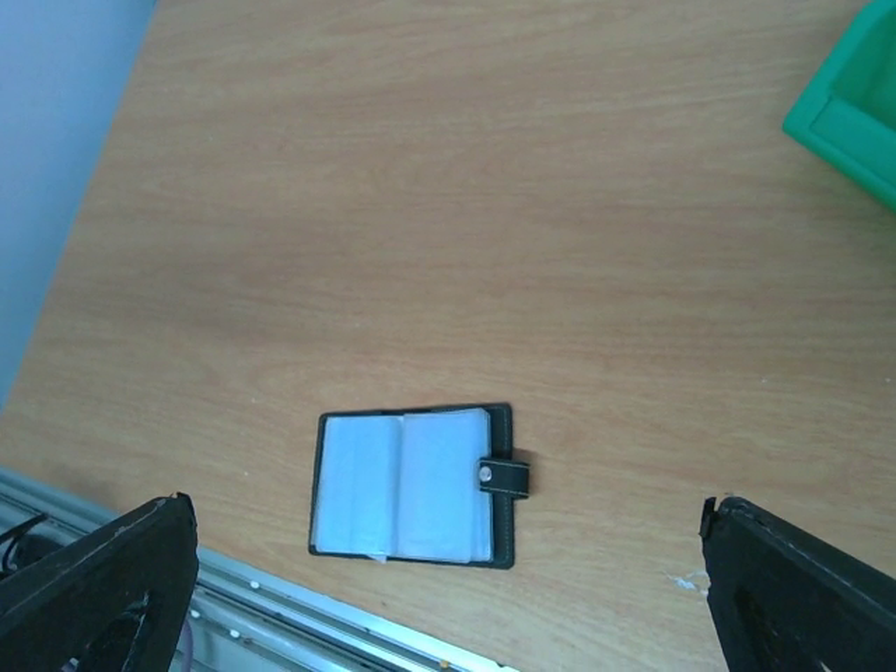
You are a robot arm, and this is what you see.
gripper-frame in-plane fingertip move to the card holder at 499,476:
right by 3 cm, down by 16 cm
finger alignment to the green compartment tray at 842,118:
right by 21 cm, up by 5 cm
